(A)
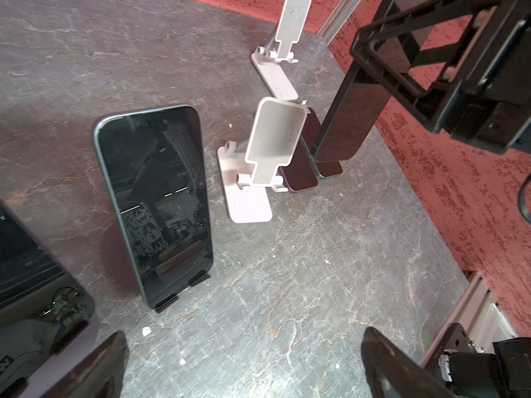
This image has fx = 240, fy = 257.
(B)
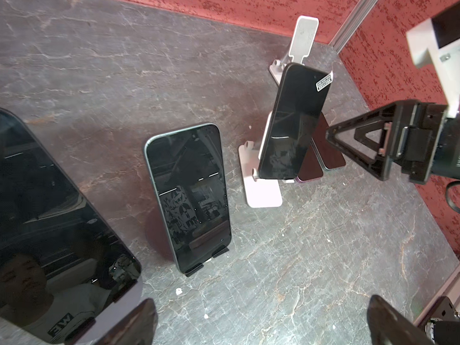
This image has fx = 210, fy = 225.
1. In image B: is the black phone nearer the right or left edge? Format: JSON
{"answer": "right"}
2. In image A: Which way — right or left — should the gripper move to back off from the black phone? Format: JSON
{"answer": "right"}
